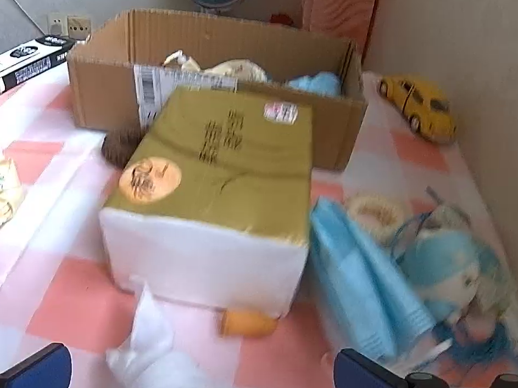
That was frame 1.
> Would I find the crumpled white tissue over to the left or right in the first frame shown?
left
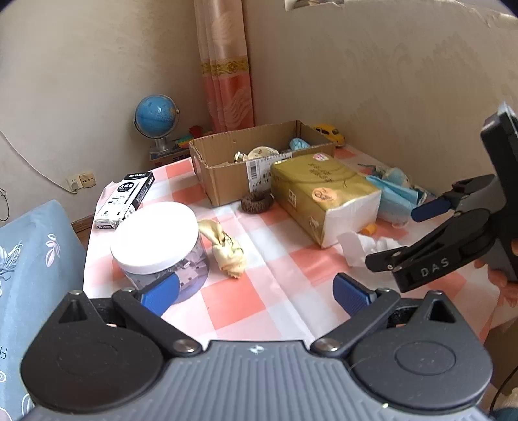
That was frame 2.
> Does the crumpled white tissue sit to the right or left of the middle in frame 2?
right
